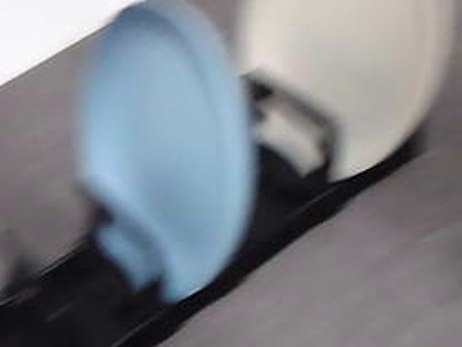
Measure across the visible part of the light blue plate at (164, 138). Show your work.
Actual size ≈ 19.7 cm
Opposite edges: (138, 4), (191, 293)
Size in the image = √((191 - 138)² + (293 - 4)²) = 294 px
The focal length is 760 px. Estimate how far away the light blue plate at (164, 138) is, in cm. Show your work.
Distance = focal length · actual size / size in the image = 760 · 19.7 / 294 = 50.9 cm
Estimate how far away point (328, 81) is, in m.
0.589
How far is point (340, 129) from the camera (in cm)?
56.1
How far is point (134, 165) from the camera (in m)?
0.578
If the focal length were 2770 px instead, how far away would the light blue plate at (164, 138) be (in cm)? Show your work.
Distance = focal length · actual size / size in the image = 2770 · 19.7 / 294 = 185.6 cm
